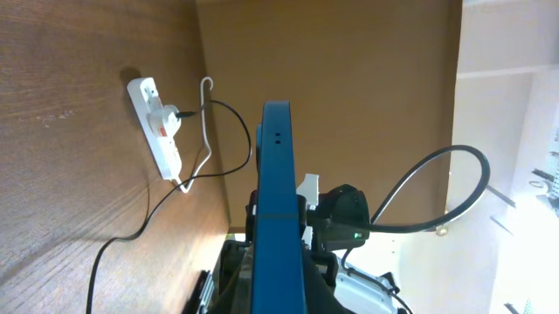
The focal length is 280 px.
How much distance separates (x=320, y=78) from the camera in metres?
0.906

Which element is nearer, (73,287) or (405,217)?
(73,287)

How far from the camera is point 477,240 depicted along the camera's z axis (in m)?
2.879

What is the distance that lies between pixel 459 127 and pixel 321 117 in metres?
1.962

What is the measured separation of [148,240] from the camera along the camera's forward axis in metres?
0.515

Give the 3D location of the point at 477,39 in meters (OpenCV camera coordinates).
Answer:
(1.386, -0.829, 1.974)

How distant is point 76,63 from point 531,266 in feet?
10.781

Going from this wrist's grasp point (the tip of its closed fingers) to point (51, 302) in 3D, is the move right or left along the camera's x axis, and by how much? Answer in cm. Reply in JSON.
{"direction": "left", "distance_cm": 25.3}

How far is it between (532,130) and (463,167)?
56.8 cm

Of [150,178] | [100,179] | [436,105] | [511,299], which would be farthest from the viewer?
[511,299]

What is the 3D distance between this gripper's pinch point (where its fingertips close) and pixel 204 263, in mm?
772

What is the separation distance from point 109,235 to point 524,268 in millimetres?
3283

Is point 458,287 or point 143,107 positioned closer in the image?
point 143,107

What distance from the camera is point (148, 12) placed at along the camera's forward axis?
573mm

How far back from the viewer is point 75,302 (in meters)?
0.343

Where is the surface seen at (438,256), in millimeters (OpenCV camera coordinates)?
(1684, 1057, 2986)

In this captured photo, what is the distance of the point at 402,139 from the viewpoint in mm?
951

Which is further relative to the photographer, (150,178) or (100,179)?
(150,178)

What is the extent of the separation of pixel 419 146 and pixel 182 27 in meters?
0.821

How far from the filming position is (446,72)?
2.877ft

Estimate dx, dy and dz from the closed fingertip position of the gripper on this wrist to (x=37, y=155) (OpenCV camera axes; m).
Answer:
(-0.265, -0.036, 0.212)

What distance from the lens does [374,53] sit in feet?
2.864

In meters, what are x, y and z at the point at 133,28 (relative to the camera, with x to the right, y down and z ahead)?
(-0.269, -0.236, 0.514)

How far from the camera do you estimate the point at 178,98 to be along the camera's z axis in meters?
0.693

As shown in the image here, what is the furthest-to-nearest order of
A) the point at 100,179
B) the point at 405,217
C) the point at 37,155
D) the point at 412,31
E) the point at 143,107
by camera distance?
the point at 405,217, the point at 412,31, the point at 143,107, the point at 100,179, the point at 37,155

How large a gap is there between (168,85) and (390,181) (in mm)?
782

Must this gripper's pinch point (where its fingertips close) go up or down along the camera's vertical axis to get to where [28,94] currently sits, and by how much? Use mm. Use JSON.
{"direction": "up", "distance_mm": 101}
